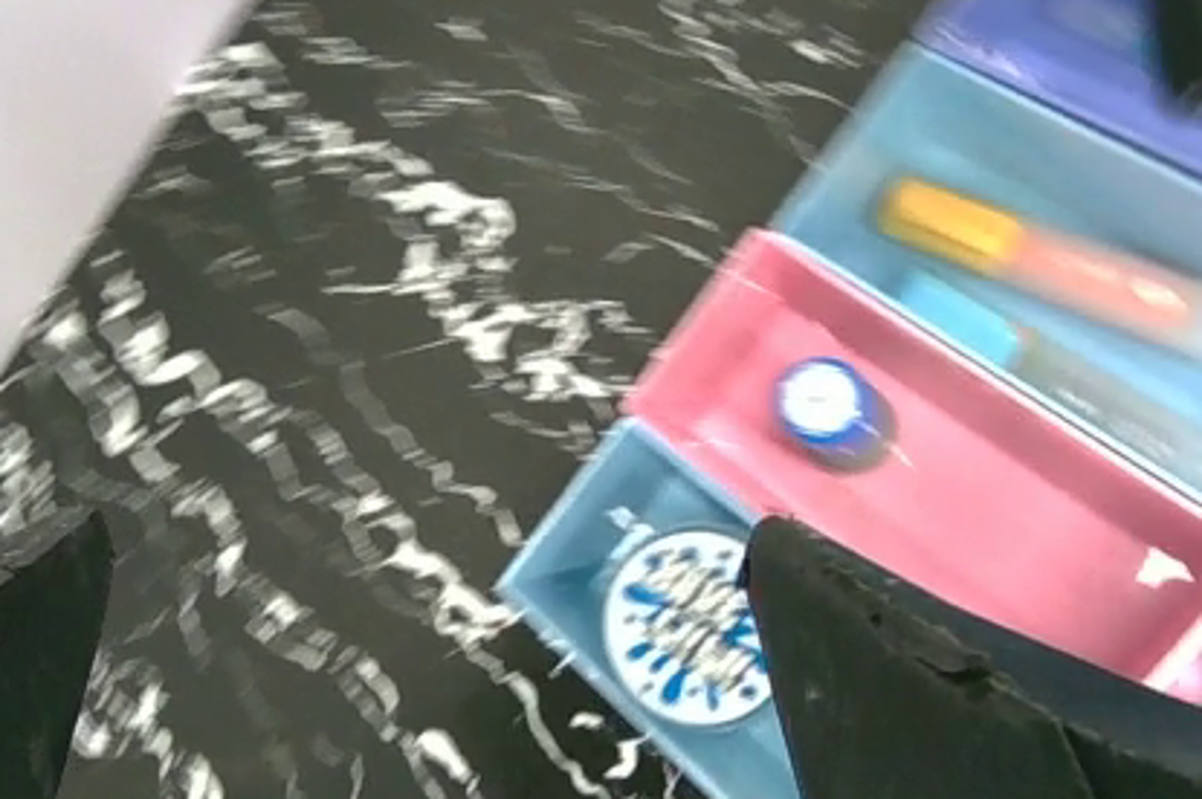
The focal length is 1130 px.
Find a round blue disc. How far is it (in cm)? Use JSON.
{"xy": [693, 618], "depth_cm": 34.7}
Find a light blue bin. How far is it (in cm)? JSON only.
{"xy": [566, 545], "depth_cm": 38.6}
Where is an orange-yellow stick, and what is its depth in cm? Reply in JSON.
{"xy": [1020, 247], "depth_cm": 37.7}
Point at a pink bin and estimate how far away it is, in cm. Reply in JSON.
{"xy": [1020, 502], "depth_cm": 37.6}
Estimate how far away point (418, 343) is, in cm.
50.3
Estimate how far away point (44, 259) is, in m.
0.612
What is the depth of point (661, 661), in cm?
35.0
